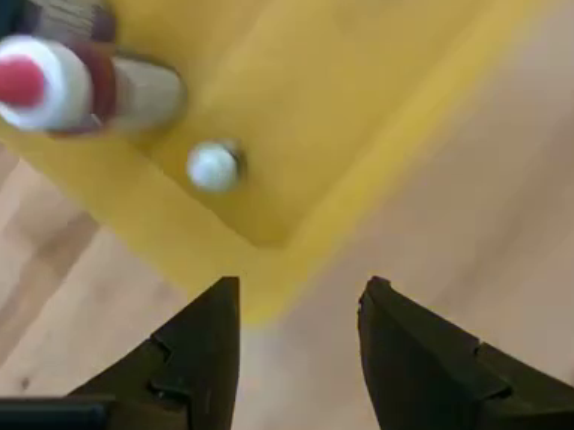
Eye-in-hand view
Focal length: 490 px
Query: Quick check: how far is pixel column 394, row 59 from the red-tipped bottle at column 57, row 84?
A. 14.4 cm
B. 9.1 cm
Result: A
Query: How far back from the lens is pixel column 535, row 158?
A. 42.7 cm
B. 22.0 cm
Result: B
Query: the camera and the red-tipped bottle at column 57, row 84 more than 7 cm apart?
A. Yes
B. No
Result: A
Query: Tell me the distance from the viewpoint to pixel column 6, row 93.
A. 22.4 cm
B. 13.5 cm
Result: B
